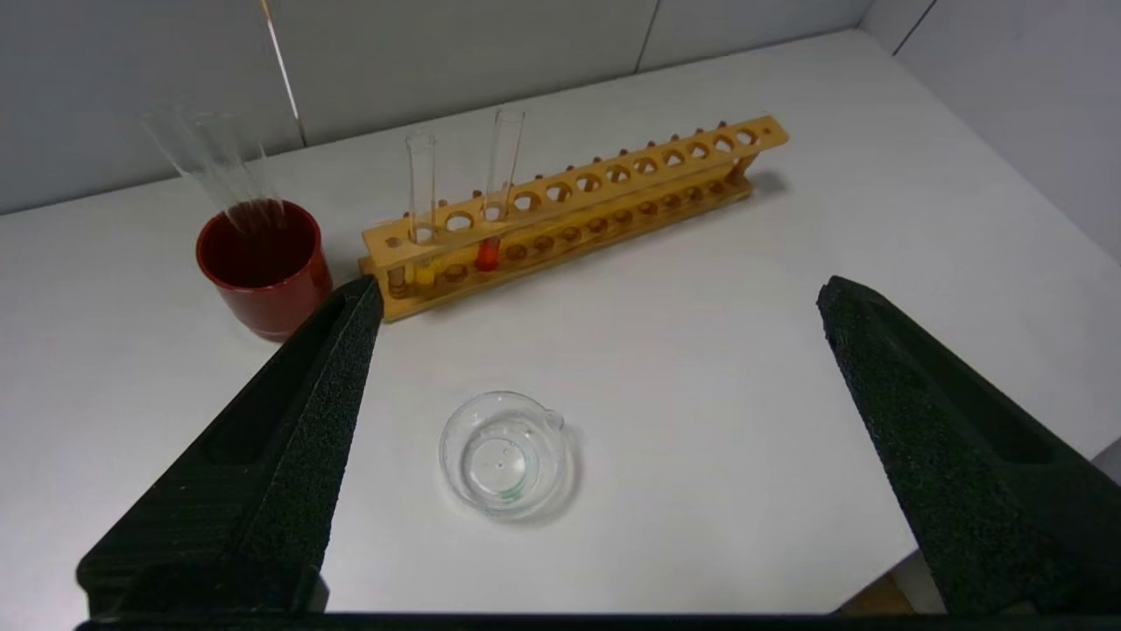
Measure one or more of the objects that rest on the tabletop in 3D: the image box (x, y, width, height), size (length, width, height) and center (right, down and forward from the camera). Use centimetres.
1. wooden test tube rack: [360, 116, 428, 206], [41.9, 9.0, 8.9], [2.1, -11.4, 52.8] cm

